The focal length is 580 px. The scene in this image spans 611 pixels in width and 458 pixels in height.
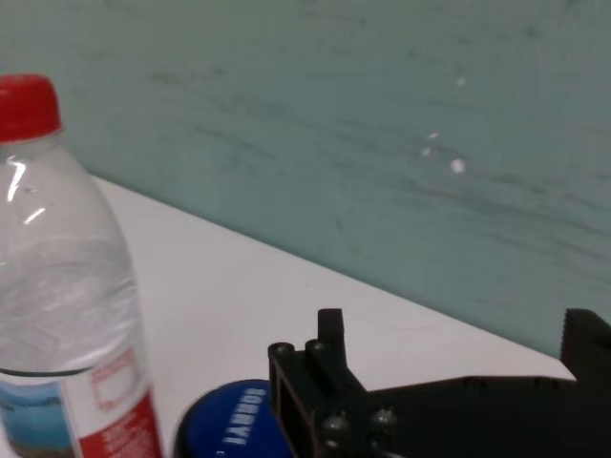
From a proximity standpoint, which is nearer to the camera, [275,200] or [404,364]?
[404,364]

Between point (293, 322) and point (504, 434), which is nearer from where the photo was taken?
point (504, 434)

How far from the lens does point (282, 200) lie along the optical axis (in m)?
0.550

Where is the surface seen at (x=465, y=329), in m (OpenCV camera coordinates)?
(0.117, 0.072, 0.450)

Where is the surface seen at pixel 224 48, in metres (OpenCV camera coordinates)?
(-0.081, -0.171, 0.526)

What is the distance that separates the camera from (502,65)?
0.371 meters

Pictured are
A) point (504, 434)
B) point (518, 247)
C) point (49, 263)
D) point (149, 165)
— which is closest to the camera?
point (504, 434)

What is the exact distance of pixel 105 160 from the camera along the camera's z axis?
0.736 metres

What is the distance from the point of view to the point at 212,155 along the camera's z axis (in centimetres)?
59.3

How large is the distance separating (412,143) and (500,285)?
12.4cm

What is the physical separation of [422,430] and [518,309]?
0.348 m

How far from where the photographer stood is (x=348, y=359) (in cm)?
42.1

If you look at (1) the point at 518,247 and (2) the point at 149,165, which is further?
(2) the point at 149,165

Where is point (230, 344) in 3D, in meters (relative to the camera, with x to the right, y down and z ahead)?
(-0.063, 0.082, 0.438)

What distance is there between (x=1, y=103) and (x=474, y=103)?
295 mm

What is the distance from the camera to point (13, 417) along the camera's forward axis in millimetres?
227

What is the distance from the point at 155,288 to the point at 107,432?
27.9 centimetres

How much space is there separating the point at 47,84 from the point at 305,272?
348mm

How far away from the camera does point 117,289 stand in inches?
9.07

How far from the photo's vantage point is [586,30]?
33.3 centimetres

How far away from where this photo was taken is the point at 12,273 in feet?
0.680

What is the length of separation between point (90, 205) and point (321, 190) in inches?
12.11

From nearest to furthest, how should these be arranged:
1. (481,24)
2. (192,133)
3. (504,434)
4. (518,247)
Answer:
1. (504,434)
2. (481,24)
3. (518,247)
4. (192,133)
